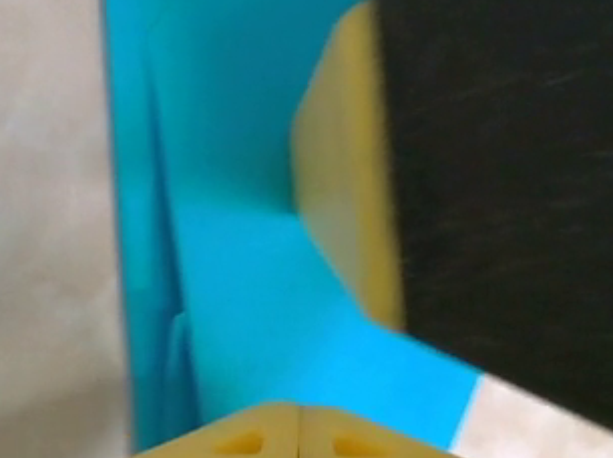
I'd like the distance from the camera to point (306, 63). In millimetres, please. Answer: 125 mm.
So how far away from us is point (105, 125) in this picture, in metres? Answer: 0.104 m.
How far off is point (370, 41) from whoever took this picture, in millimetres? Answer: 71 mm.
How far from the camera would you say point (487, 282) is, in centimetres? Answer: 6.7 cm.
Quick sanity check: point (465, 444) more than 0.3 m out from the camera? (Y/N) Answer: N.
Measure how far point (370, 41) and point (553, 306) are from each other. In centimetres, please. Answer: 2.8 cm.
